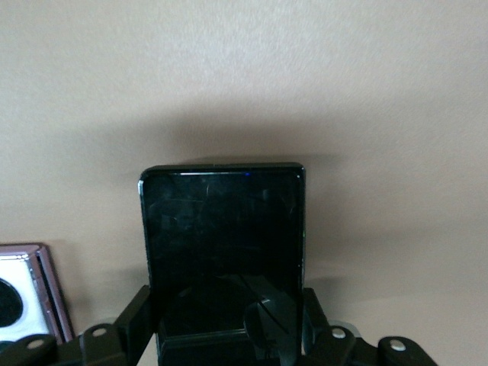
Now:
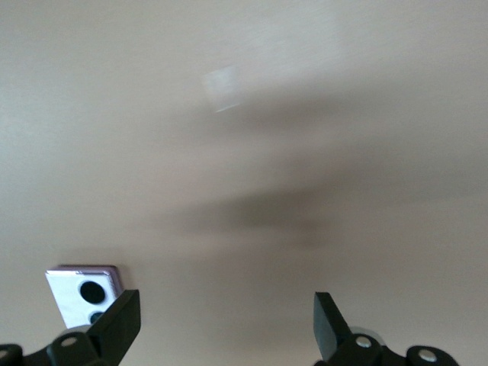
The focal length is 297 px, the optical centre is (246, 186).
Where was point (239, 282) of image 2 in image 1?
hidden
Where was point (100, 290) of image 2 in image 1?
[8, 299]
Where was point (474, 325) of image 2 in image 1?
out of view
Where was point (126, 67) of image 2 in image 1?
out of view
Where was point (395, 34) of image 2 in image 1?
out of view
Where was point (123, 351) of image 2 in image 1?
on the gripper
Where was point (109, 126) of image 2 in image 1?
out of view
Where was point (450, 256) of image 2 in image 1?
out of view
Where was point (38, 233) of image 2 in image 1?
out of view
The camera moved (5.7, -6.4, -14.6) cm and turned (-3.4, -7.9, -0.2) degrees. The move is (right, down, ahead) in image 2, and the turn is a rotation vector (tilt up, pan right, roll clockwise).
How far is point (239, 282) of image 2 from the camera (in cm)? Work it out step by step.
In image 1: hidden, so can't triangulate
Depth ~ 29.9 cm
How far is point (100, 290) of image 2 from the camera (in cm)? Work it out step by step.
In image 1: (8, 299)
Lens distortion: small
Without the rotation = (8, 299) rotated by (3.4, 7.9, 0.2) degrees = (72, 269)
Shift in x = 72 - 100 = -28 px
Pixels from centre = 72 - 246 = -174 px
Depth = (focal length * move right - pixels from centre * move ahead) / shift = (297 * 5.7 - (-174) * (-14.6)) / (-28) = (1692.9 - 2540.4) / (-28) = -847.5 / (-28) = 30.3 cm
